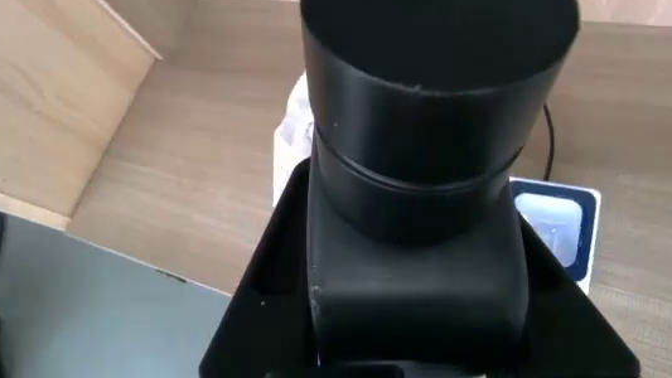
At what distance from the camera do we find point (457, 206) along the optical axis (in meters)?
0.063

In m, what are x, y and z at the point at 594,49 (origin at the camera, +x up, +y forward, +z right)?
(0.184, 0.524, 0.341)

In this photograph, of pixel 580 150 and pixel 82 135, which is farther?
pixel 82 135

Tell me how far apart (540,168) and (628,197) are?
10.0 cm

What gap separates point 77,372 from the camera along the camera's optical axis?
1300 mm

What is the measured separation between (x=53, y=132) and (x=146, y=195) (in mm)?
163

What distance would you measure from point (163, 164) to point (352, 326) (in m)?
0.661

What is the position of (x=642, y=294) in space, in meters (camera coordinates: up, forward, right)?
(-0.112, 0.421, 0.327)

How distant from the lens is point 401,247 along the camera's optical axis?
0.238ft

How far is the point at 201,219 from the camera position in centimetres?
61.1

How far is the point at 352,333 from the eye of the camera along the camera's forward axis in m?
0.073

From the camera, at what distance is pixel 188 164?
2.149 feet

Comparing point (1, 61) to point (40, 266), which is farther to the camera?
point (40, 266)

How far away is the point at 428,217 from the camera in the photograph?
0.212 ft

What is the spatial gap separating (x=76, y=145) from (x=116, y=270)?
849mm

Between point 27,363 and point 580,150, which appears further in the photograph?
point 27,363

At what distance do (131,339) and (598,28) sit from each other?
4.650 ft

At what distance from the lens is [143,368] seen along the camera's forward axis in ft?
4.105

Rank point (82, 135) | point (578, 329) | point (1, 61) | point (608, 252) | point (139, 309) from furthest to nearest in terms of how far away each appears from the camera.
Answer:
point (139, 309) > point (82, 135) > point (1, 61) > point (608, 252) > point (578, 329)

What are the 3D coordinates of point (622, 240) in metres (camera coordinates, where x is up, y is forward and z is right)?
(-0.057, 0.446, 0.322)

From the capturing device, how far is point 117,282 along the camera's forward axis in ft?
4.477

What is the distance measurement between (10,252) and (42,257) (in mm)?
150

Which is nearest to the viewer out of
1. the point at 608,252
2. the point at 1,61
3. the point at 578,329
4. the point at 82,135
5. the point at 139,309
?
the point at 578,329
